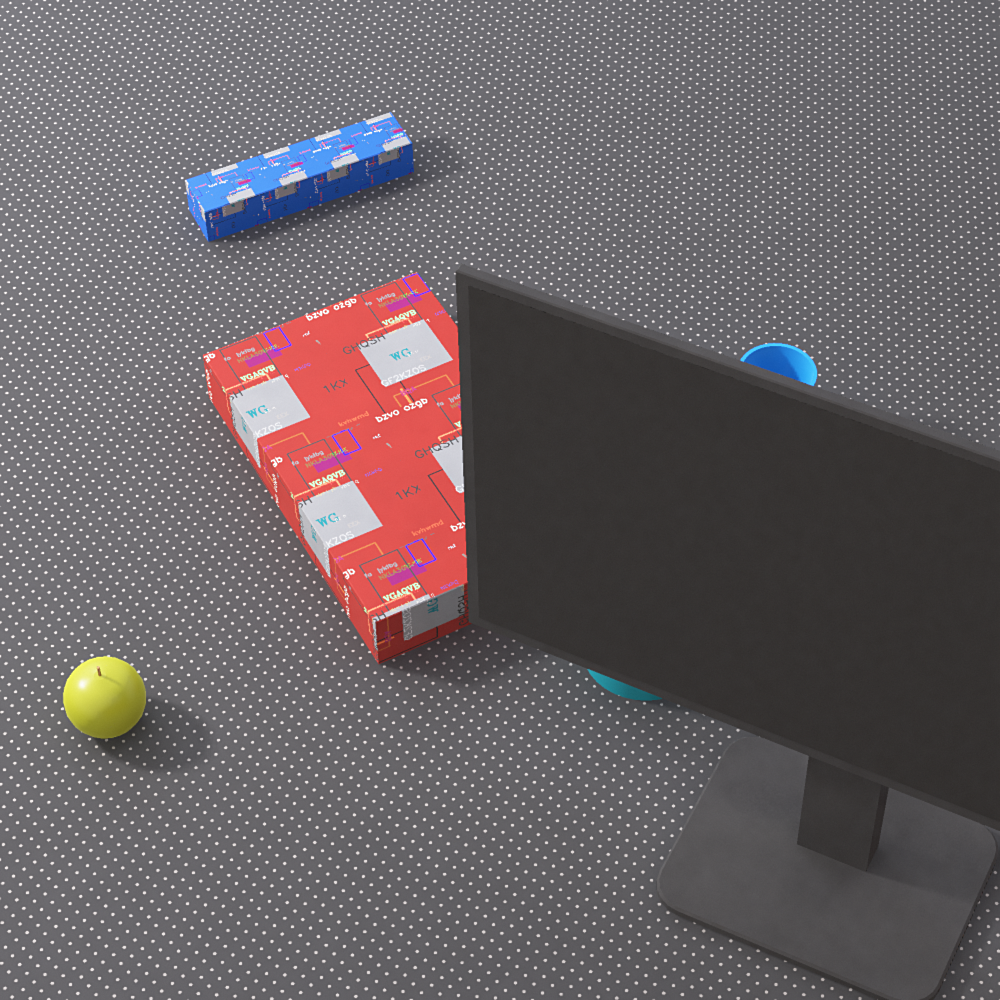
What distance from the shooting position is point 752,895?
1901 mm

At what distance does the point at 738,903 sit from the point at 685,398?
0.463 m

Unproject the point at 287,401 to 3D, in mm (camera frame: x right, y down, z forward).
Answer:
(-177, -82, 2162)

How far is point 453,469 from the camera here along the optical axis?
211.1cm

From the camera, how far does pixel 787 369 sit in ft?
7.133

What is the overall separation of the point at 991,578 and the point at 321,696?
0.632m

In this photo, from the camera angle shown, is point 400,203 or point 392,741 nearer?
point 392,741

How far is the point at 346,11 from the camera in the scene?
2.572 metres

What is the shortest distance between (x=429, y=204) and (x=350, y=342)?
0.792 ft

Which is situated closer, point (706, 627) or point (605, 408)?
point (605, 408)

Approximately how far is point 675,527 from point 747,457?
0.341 feet

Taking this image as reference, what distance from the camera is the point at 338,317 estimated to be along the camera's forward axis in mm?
2224

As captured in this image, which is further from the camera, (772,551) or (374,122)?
(374,122)

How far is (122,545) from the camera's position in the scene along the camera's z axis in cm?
213.6

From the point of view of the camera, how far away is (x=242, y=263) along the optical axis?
7.696 ft

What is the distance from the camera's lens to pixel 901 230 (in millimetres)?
2361

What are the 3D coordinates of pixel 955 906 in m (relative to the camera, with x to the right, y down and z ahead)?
(0.333, 0.297, 1.893)

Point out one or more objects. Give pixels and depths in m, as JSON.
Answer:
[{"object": "box", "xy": [299, 176], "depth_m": 2.363}]
